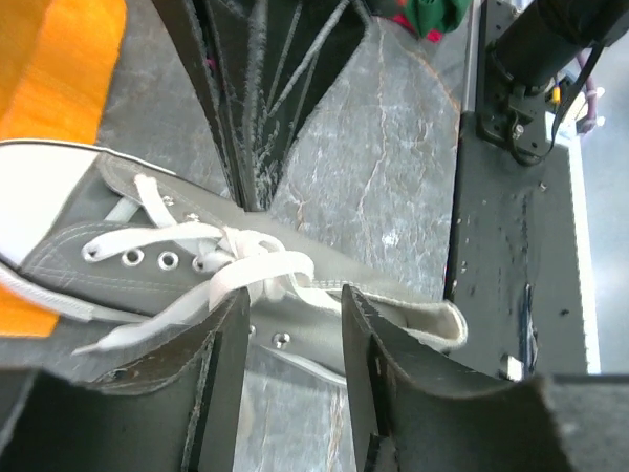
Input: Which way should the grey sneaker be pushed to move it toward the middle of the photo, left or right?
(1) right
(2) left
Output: (1)
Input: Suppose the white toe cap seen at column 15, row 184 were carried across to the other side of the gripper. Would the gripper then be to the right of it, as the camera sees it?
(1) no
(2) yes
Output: (1)
